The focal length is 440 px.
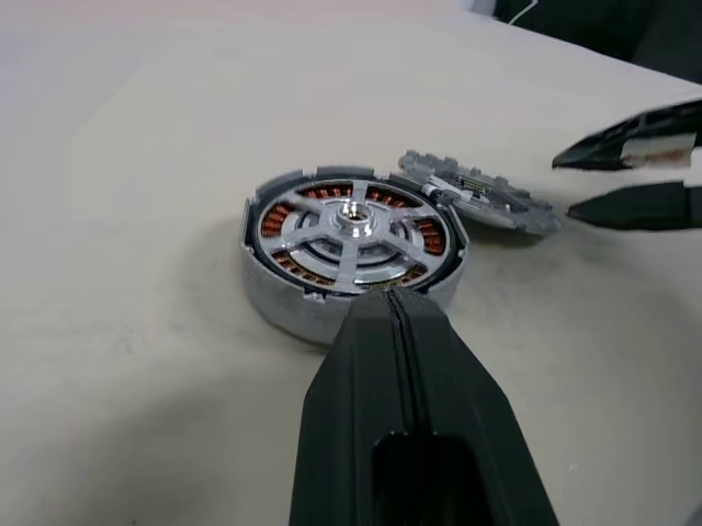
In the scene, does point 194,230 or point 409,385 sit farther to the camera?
point 194,230

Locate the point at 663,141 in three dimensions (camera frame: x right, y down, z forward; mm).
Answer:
(139, -55, 190)

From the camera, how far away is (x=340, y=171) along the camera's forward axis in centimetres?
20.4

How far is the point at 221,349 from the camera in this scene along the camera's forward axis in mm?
151

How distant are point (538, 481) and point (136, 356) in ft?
0.429

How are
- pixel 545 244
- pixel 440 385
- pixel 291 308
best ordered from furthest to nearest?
pixel 545 244
pixel 291 308
pixel 440 385

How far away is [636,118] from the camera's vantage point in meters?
0.204

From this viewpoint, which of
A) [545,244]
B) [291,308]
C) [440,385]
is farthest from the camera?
[545,244]

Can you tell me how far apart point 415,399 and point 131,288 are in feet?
0.468

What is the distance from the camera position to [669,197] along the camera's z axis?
0.672 ft

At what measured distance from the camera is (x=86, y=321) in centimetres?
15.4

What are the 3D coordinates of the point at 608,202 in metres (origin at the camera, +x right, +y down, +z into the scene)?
(0.127, -0.031, 0.212)

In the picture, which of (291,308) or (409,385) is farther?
(291,308)

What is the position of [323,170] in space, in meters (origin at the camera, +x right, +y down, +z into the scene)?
(-0.012, -0.044, 0.202)

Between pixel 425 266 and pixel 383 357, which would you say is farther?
pixel 425 266

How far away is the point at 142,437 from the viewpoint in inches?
4.78

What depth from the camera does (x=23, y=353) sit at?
14.2cm

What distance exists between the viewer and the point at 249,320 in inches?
6.47

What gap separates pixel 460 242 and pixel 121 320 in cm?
13.2

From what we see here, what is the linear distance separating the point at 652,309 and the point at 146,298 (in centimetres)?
22.2

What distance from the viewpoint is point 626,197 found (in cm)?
21.2

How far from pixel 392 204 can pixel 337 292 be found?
6.4 centimetres

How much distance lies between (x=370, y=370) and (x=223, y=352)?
9.7cm
